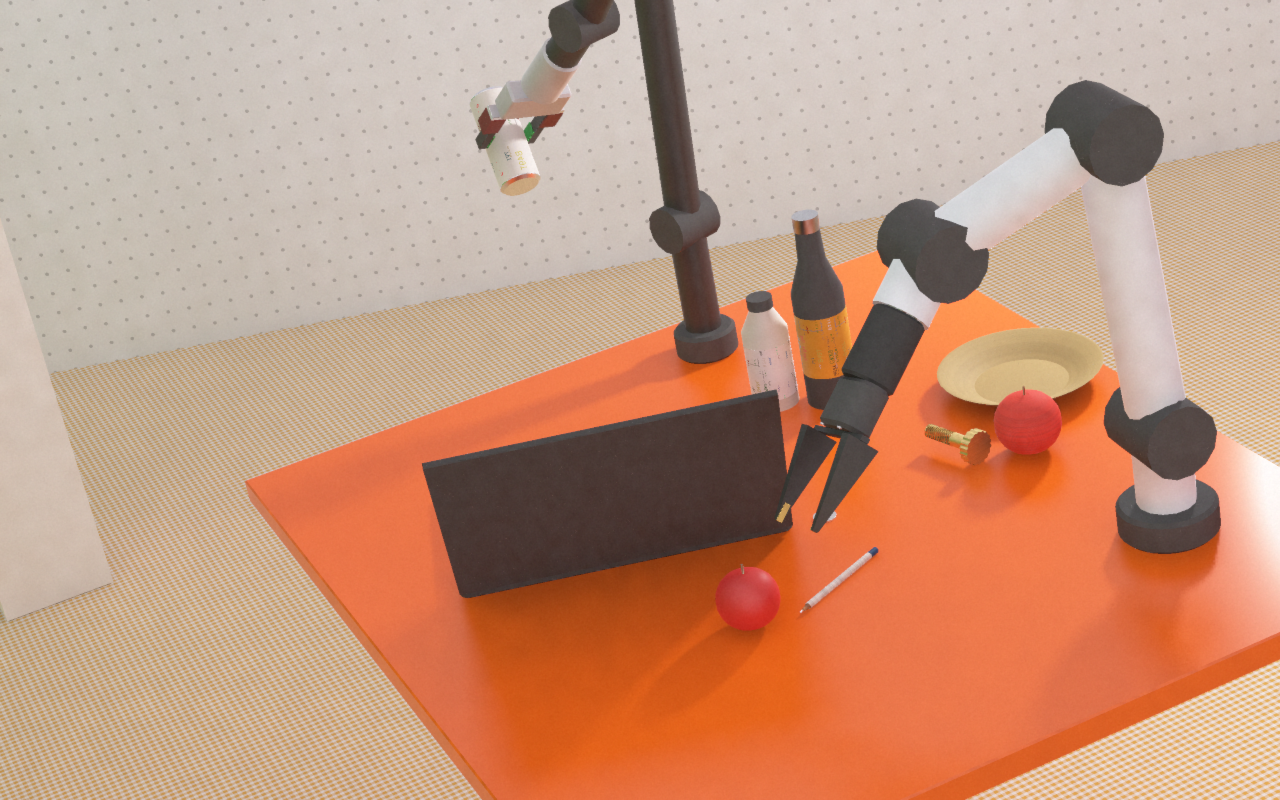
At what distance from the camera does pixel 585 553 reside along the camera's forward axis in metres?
2.70

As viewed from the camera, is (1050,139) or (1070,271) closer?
(1050,139)

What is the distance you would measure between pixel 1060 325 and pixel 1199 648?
98.96 inches

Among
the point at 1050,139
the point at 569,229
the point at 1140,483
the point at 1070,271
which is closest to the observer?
the point at 1050,139

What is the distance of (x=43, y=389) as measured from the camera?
4445 millimetres

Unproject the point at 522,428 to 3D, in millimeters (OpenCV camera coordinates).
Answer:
(-139, 34, 3053)

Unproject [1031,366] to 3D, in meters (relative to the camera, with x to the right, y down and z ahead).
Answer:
(0.447, -0.038, 2.958)

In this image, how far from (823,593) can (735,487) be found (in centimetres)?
14.8

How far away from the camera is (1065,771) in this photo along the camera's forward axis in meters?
3.65

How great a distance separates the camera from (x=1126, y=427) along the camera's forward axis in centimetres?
253.6

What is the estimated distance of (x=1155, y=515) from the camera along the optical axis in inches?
100.94

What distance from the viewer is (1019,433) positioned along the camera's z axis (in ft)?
9.03

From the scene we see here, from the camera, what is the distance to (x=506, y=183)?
3234 mm

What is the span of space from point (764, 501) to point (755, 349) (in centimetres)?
30.5

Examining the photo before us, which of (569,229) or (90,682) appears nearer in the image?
(90,682)

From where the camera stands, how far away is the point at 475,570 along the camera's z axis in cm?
269.0

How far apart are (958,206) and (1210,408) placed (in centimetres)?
218.4
